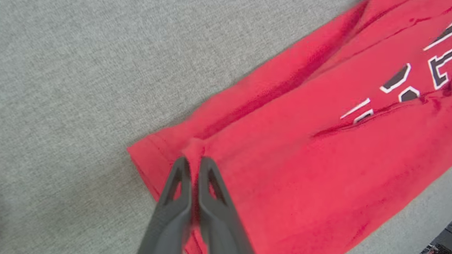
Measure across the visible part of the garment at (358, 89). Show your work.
Actual span: about 14.9 cm
Opposite edges: (317, 29), (425, 186)
Apparent span = sqrt((425 - 317)^2 + (186 - 29)^2) = 191 px
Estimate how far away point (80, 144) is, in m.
0.160
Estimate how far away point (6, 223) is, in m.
0.151
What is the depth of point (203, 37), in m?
0.176
